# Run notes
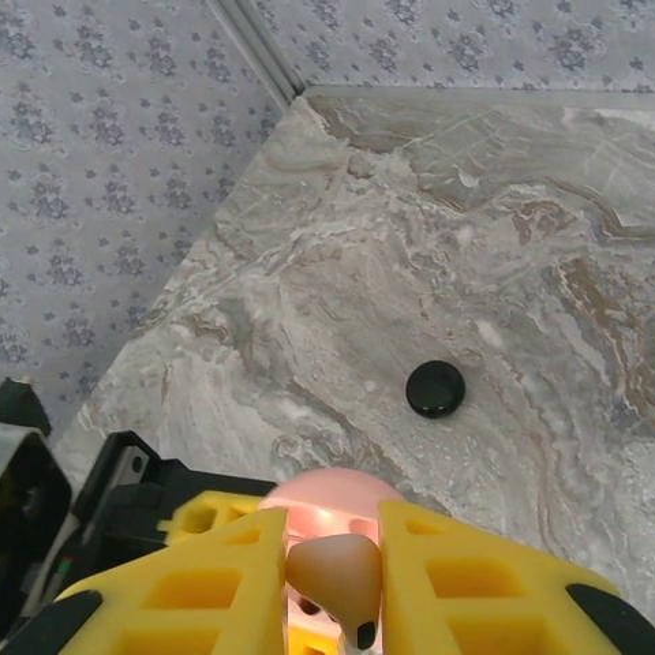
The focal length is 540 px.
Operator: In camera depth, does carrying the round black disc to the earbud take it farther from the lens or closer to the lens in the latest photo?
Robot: Closer.
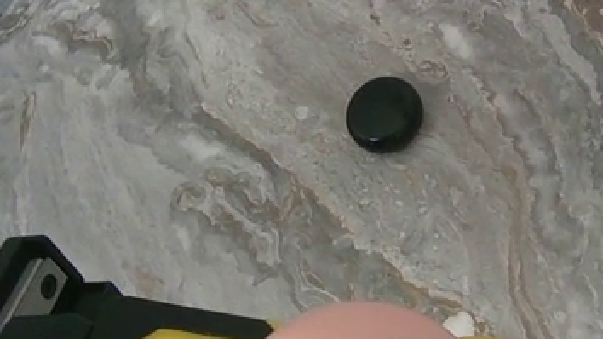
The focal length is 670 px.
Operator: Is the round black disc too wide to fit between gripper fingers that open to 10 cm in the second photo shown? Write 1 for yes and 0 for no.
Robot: 0
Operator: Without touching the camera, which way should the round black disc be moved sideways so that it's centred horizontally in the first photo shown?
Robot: Left.
